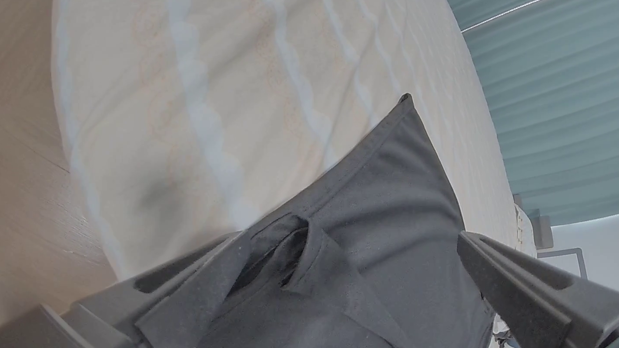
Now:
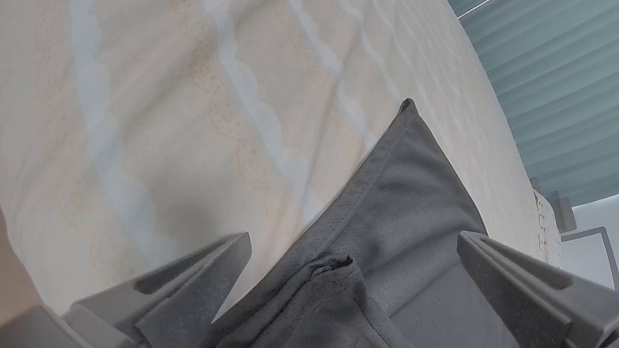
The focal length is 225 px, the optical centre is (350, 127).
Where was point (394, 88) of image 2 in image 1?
[397, 83]
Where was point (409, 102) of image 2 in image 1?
[408, 96]
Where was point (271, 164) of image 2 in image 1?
[305, 120]
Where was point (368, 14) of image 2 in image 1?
[381, 19]
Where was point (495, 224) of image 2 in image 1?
[472, 219]
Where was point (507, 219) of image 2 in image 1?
[484, 220]
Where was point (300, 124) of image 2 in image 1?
[327, 95]
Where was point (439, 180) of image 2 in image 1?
[425, 164]
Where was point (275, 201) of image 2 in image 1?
[306, 146]
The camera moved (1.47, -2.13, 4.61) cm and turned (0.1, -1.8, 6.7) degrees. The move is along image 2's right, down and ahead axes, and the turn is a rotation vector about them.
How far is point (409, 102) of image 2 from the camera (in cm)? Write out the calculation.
Same point in image 1: (408, 96)
Lens distortion: small
With the camera's turn undone = (408, 96) rotated by (-0.1, 1.8, -6.7) degrees = (412, 89)
Shift in y = 89 − 102 = -13 px
Pixels from centre = 89 − 127 = -38 px
Depth = (focal length × move down − pixels from centre × move ahead) / shift = (225 × (-2.13) − (-38) × 4.61) / (-13) = (-479.25 − (-175.18)) / (-13) = -304.07 / (-13) = 23.4 cm
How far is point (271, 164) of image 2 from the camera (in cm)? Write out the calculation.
Same point in image 1: (305, 120)
Lens distortion: small
With the camera's turn undone = (305, 120) rotated by (-0.1, 1.8, -6.7) degrees = (312, 125)
Shift in x = 312 − 271 = 41 px
Pixels from centre = 312 − 350 = -38 px
Depth = (focal length × move right − pixels from centre × move ahead) / shift = (225 × 1.47 − (-38) × 4.61) / 41 = (330.75 − (-175.18)) / 41 = 505.93 / 41 = 12.3 cm
